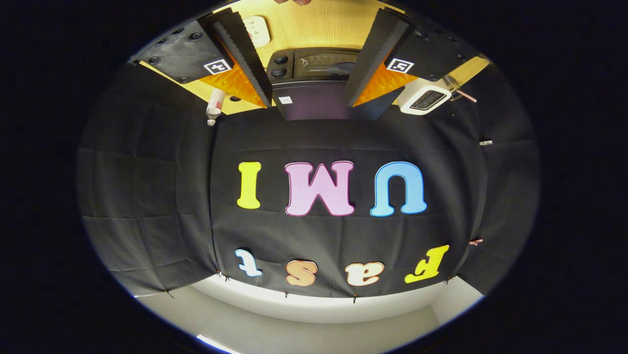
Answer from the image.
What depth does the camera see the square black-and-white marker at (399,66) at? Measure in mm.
59 millimetres

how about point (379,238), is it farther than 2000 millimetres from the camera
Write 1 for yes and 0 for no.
0

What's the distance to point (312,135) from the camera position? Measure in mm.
838 millimetres

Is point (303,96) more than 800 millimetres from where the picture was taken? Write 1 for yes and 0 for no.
0

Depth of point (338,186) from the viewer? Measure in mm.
805 millimetres

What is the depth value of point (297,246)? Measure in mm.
851 millimetres

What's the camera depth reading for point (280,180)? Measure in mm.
876 millimetres

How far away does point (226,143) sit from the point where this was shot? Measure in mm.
972 millimetres

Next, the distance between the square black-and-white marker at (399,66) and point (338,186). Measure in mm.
769 millimetres

